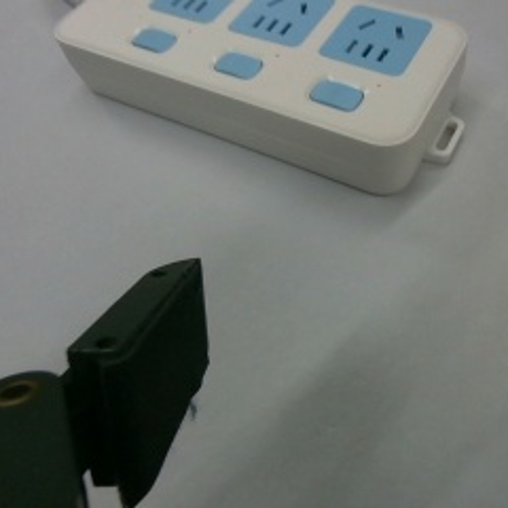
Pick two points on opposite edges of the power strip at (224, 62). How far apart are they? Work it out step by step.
True size: about 17.5 cm
Edges: (58, 23), (455, 117)
Apparent size = sqrt((455 - 58)^2 + (117 - 23)^2) = 408 px
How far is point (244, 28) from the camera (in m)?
0.185
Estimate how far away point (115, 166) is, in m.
0.193
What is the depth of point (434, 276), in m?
0.156
